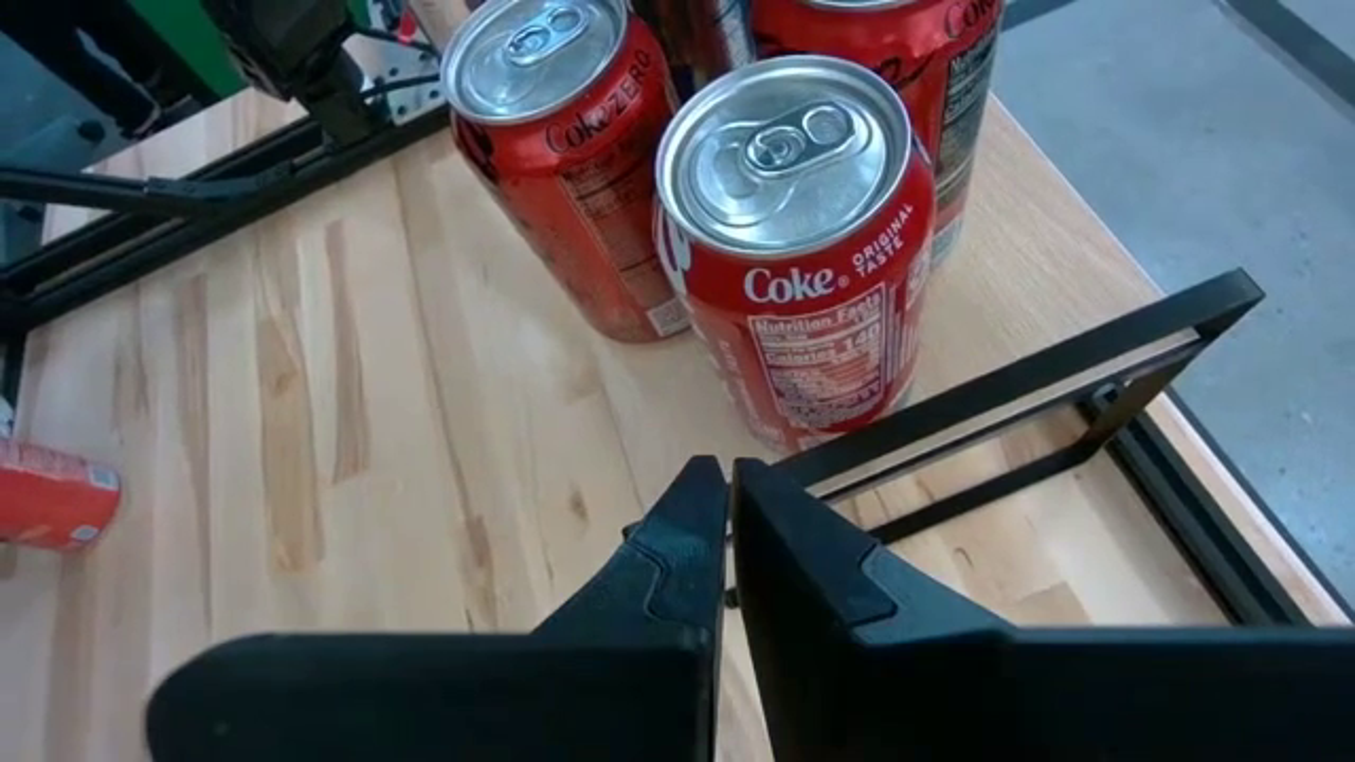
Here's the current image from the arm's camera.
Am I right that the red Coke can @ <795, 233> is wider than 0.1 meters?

No.

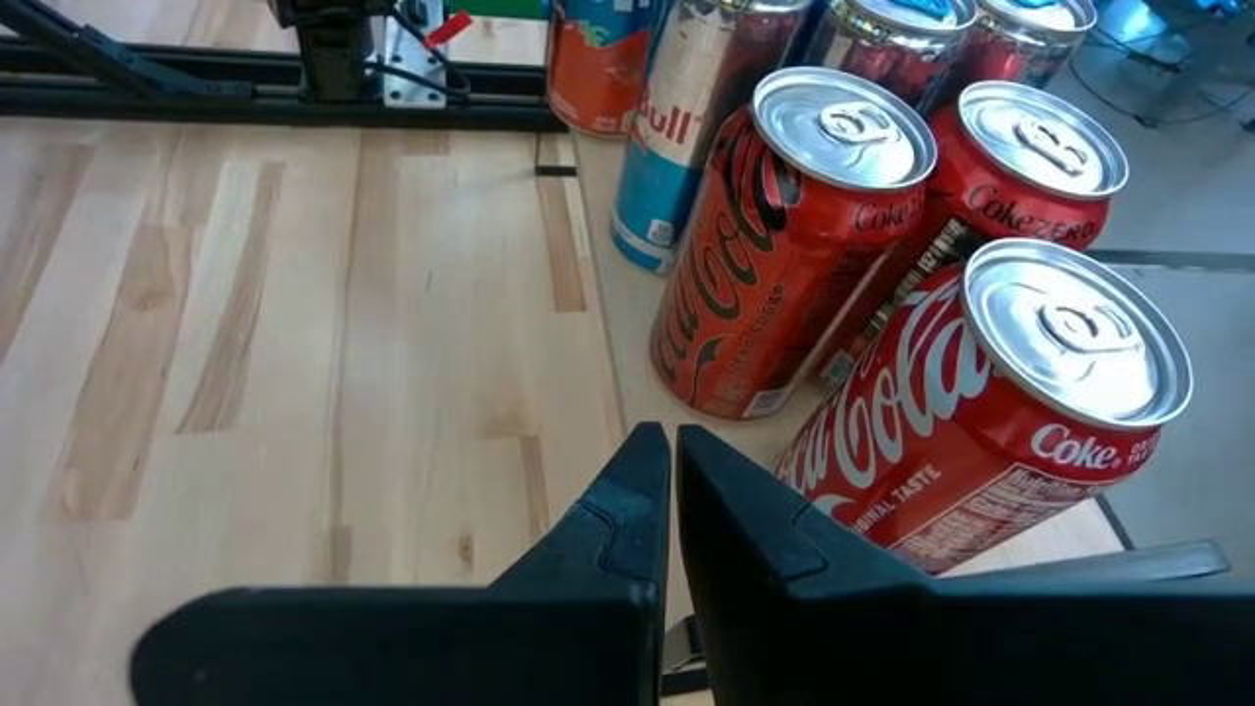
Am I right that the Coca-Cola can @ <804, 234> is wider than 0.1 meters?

No.

